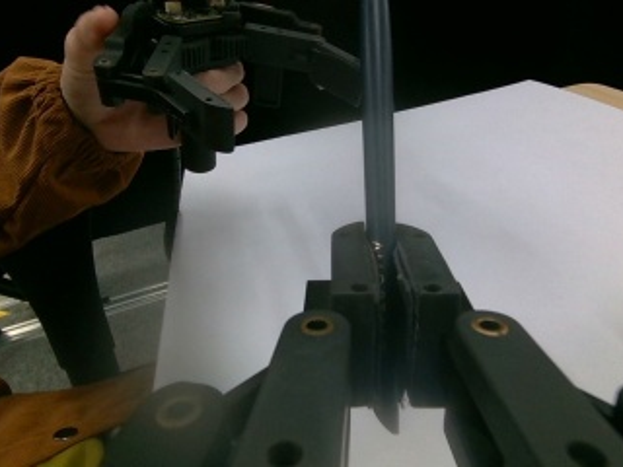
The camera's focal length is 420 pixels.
sensor-to-spot at pixel x=287, y=179 distance - 454 mm.
sensor-to-spot at pixel x=232, y=269 distance - 339 mm.
the spot at pixel x=250, y=232 vs the spot at pixel x=213, y=98 farther - The spot at pixel x=250, y=232.
the spot at pixel x=590, y=185 z distance from camera - 343 mm.
